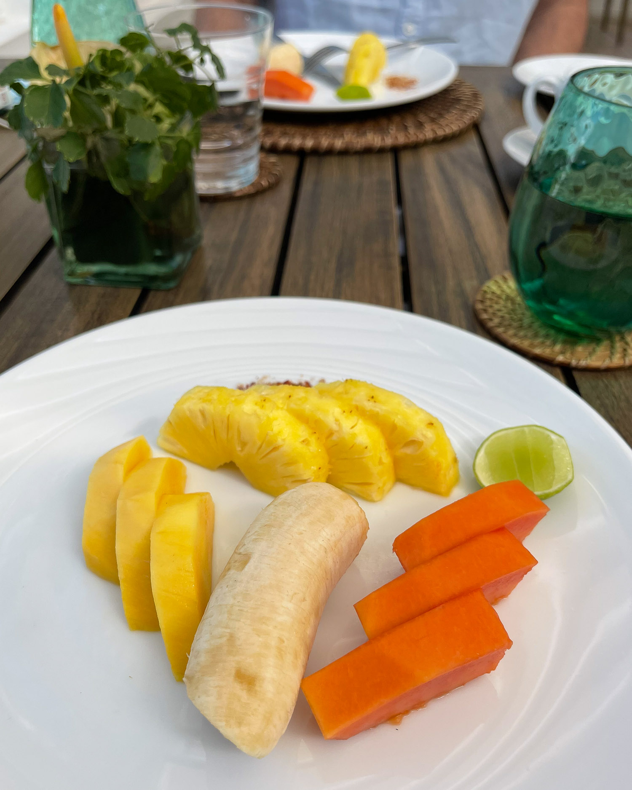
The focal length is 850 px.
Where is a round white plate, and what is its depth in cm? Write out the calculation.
Position in the image: (400, 64)
Edge pixels: (263, 100), (457, 72)
Apparent span = sqrt((457 - 263)^2 + (100 - 72)^2) = 196 px
True span: about 25.6 cm
Distance from the camera = focal length * true span / apparent span = 850 * 25.6 / 196 = 111.0 cm
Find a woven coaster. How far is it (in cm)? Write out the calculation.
Position in the image: (377, 124)
Edge pixels: (261, 141), (481, 110)
Apparent span = sqrt((481 - 261)^2 + (141 - 110)^2) = 222 px
True span: about 27.0 cm
Distance from the camera = focal length * true span / apparent span = 850 * 27.0 / 222 = 103.4 cm
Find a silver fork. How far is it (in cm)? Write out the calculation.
Position in the image: (391, 50)
Edge pixels: (306, 61), (454, 38)
Apparent span = sqrt((454 - 306)^2 + (61 - 38)^2) = 150 px
True span: about 19.5 cm
Distance from the camera = focal length * true span / apparent span = 850 * 19.5 / 150 = 110.5 cm
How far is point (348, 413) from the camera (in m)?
0.60
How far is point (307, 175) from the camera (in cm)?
96.5
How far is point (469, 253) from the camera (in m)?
0.83
